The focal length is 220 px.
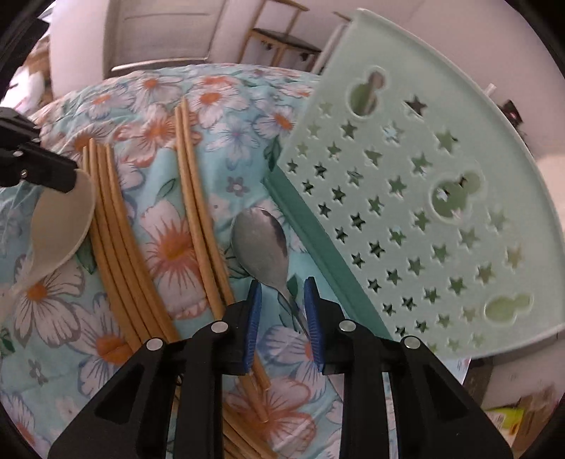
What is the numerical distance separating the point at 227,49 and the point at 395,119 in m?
1.67

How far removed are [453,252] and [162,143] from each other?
19.5cm

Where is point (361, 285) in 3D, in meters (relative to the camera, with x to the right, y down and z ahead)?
(0.053, 0.034, 0.130)

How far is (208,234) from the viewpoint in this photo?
12.1cm

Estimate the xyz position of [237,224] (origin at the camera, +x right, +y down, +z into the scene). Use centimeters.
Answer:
(-2.7, -0.6, 13.9)

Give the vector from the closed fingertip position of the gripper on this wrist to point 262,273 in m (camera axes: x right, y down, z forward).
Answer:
(-0.011, -0.012, 0.001)

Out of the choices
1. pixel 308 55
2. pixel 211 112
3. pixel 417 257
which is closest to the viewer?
pixel 417 257

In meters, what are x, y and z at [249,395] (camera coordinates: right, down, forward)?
(-0.016, 0.088, 0.093)

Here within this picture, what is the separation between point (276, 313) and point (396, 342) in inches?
2.81

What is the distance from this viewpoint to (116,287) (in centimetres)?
9.0

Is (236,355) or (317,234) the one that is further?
(317,234)

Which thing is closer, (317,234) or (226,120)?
(317,234)

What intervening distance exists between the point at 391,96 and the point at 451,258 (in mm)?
77

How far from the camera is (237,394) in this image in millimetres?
91

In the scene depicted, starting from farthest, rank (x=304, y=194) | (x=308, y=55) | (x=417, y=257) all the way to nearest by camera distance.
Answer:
(x=308, y=55), (x=304, y=194), (x=417, y=257)

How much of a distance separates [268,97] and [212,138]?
94 millimetres

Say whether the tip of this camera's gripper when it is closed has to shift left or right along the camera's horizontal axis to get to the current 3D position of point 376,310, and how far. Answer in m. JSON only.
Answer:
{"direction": "right", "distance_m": 0.063}

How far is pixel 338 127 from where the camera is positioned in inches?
4.04

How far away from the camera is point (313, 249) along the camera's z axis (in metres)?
0.15

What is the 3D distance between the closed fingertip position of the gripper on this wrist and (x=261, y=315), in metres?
0.02

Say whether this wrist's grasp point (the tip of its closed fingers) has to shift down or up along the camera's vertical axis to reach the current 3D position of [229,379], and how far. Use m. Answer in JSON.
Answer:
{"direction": "down", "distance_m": 0.041}

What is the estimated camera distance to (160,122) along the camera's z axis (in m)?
0.15

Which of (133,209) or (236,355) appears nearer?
(236,355)

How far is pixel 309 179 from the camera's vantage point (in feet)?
0.44

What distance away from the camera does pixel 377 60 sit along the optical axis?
0.220 ft

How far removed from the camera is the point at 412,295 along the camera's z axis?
101mm

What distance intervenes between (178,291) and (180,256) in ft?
0.07
